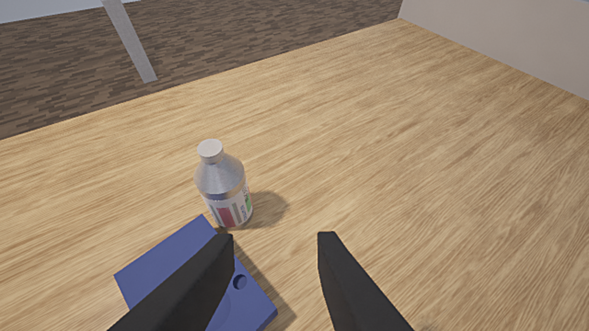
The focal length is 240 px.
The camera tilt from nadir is 38 deg.
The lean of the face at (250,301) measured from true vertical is 90 deg.
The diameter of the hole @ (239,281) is 1.8 centimetres.
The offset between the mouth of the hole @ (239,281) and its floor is 1.0 centimetres.
